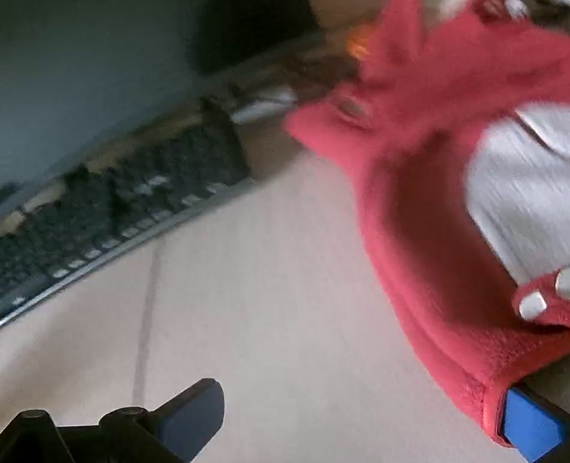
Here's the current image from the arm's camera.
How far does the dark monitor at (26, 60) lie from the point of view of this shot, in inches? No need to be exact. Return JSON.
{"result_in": 18}
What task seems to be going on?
Handling or folding a garment
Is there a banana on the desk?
No, there is no banana on the desk.
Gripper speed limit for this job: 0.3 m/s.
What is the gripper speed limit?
The gripper speed limit is 0.3 m/s.
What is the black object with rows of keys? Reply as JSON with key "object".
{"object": "keyboard"}
